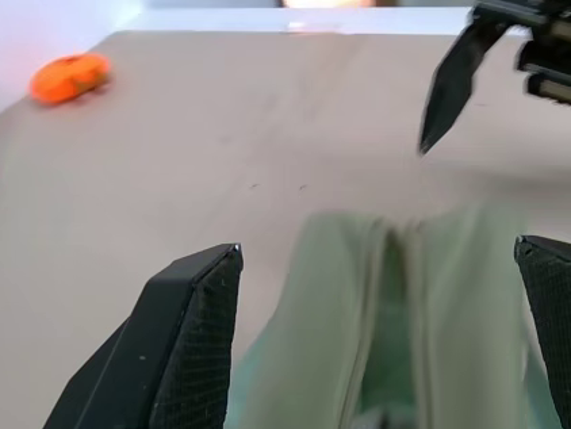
camera to point (104, 72) distance pls
Answer: 0.705 m
Which has the larger distance to the camera, point (234, 280) or point (303, 131)?
Answer: Point (303, 131)
Range to point (168, 287)?
Answer: 0.078 m
Could you estimate how far point (119, 345) is from the camera?
Answer: 0.069 m
Work out how far point (303, 131) is from point (554, 81).
Answer: 0.292 m
Which one is closer to the lens, point (241, 140) or point (554, 81), in this image?
Answer: Point (554, 81)
